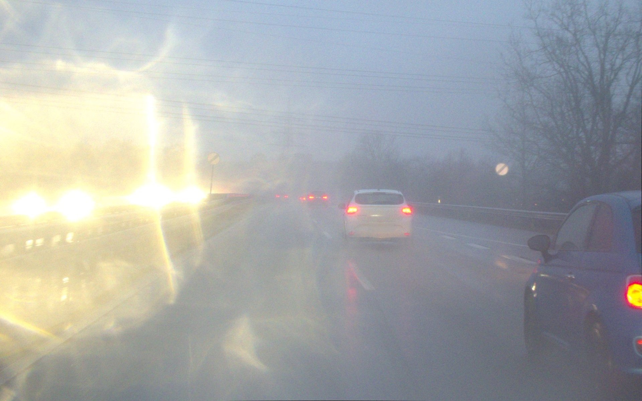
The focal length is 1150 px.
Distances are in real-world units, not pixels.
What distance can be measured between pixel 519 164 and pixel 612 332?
48.0 meters

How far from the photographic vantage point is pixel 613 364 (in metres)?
6.69

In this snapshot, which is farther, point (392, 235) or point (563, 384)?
point (392, 235)

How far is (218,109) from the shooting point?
53.3 metres

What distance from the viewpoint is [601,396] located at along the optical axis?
6.77 metres

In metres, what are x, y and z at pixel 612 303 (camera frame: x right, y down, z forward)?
(1.72, 0.63, 6.72)

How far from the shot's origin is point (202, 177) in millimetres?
53420

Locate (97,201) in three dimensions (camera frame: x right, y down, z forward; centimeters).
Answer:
(-755, 17, 3913)

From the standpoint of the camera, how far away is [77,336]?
11.6 m

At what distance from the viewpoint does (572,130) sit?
53574 mm

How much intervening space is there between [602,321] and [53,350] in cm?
589

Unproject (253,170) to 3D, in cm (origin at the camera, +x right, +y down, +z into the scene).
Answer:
(-307, -122, 5354)

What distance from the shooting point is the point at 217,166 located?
53426mm

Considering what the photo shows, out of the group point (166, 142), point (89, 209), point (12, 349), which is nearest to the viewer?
point (12, 349)

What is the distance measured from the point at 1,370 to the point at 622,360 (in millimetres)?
5101

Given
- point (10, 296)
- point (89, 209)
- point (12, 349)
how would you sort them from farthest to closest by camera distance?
1. point (89, 209)
2. point (10, 296)
3. point (12, 349)

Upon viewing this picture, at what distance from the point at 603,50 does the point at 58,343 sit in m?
19.0

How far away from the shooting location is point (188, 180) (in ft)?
175

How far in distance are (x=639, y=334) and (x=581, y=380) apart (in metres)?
0.45

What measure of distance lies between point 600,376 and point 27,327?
6.96 m

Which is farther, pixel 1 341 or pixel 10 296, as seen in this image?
pixel 10 296

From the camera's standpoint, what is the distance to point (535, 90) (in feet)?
177

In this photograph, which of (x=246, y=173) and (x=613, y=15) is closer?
(x=613, y=15)
